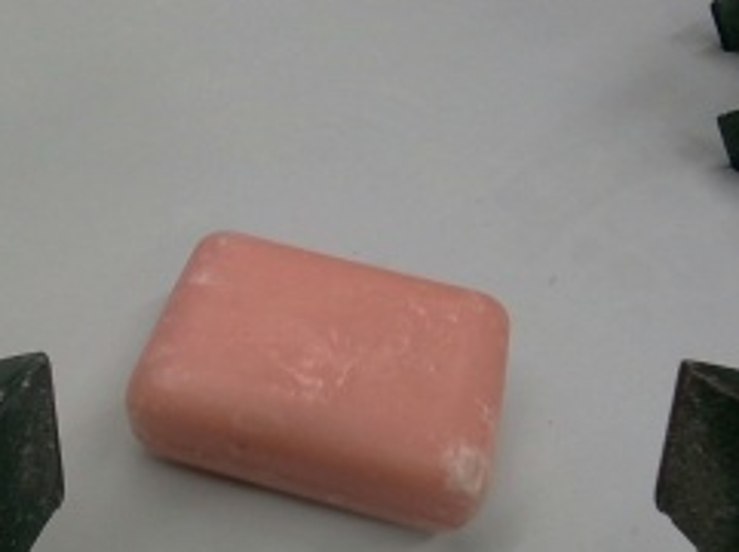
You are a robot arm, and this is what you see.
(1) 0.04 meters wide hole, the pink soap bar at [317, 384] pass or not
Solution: No
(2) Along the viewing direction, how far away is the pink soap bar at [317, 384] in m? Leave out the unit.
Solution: 0.135
